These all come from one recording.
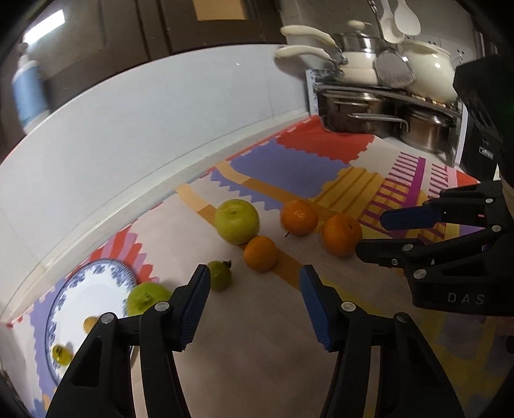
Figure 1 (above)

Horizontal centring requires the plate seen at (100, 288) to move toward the right.
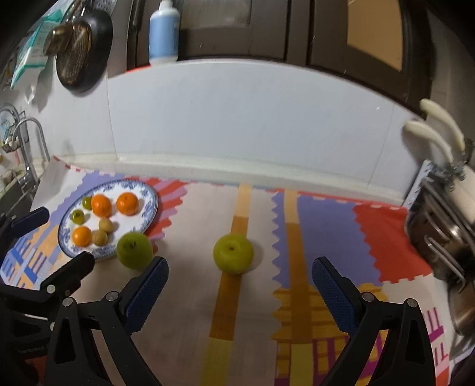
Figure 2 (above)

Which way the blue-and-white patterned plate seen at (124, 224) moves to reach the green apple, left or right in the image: right.
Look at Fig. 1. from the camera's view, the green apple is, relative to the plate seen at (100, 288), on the right.
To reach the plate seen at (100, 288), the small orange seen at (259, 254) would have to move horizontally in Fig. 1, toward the left.
